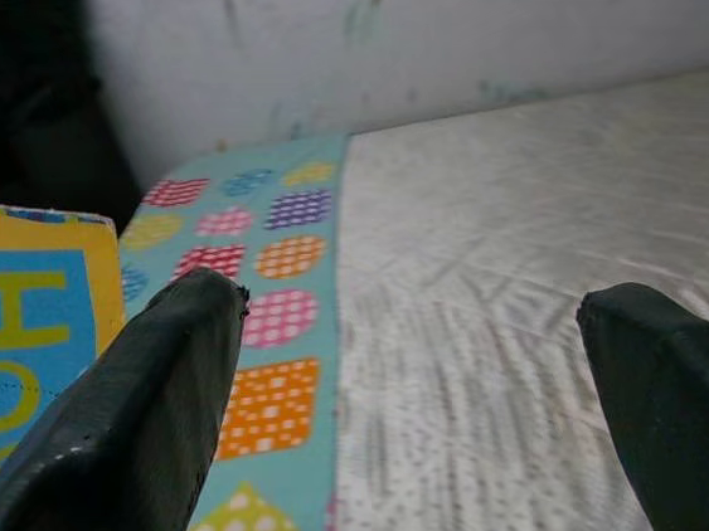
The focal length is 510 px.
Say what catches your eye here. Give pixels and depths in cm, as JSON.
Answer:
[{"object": "book", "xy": [25, 317], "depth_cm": 22.3}]

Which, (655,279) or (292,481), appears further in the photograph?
(655,279)

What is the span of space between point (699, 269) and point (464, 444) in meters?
0.410

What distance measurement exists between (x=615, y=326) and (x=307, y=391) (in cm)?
56.3

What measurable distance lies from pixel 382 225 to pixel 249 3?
0.682 metres

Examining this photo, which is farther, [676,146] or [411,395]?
[676,146]

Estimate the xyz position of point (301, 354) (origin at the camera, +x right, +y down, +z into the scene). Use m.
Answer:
(-0.070, 0.119, 0.682)

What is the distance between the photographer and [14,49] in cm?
98.3

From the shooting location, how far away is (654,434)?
7.6cm

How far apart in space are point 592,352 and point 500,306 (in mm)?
599

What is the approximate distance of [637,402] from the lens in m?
0.081

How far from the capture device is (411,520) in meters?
0.463

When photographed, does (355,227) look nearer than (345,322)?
No

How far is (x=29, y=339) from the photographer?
8.67 inches

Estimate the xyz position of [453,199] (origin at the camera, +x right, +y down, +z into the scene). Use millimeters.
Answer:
(185, -122, 943)

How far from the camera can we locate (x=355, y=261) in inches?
33.00

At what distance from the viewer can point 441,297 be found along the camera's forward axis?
28.24 inches

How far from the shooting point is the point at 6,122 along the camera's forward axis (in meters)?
0.978
